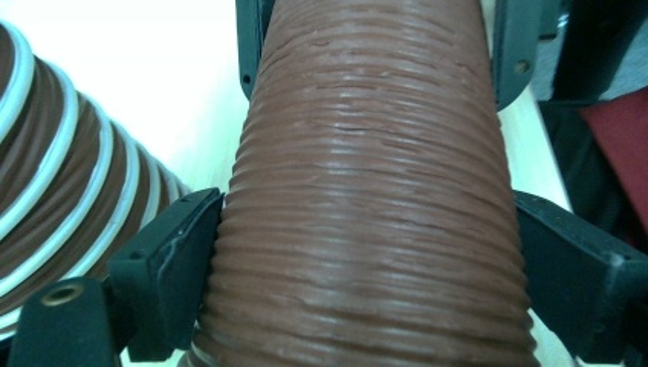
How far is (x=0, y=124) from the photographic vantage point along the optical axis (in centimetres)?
7.7

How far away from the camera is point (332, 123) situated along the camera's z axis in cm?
7.0

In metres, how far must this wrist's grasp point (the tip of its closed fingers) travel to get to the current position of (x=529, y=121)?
0.151

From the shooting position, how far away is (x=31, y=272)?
0.092m

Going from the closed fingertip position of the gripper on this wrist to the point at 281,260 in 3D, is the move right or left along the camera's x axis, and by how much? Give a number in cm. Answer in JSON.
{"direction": "left", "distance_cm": 1.7}

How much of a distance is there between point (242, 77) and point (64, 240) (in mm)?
73

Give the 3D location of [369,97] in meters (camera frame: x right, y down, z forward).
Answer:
(0.009, -0.018, 0.070)

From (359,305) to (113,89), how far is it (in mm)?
313

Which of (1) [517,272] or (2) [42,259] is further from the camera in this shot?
(2) [42,259]

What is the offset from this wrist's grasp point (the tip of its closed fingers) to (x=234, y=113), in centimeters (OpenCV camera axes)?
(-7.6, -5.9, 13.3)

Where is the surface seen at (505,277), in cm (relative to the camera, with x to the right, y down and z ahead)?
(3.2, 1.6, 5.8)

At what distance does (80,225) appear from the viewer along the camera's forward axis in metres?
0.100

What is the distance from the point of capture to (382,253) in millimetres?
52

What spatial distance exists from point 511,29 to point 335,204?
2.42 inches

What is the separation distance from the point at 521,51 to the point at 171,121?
0.239m

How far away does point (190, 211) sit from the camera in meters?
0.076

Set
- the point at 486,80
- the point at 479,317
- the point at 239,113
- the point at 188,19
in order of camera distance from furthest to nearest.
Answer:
the point at 188,19 > the point at 239,113 > the point at 486,80 > the point at 479,317

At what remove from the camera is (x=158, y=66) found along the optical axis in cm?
28.7

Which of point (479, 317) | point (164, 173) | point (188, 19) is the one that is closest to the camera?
point (479, 317)

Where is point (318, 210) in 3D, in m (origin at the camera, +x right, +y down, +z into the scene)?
(-0.001, 0.005, 0.064)

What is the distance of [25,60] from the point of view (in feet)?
0.288

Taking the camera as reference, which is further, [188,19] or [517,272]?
[188,19]

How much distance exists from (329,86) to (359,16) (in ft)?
0.064

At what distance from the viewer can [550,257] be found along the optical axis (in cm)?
6.9

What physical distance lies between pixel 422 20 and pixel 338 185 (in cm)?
4.5

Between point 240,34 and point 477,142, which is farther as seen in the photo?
point 240,34

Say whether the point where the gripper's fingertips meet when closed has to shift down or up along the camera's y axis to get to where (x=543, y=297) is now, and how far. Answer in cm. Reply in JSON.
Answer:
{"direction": "down", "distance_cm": 1.7}
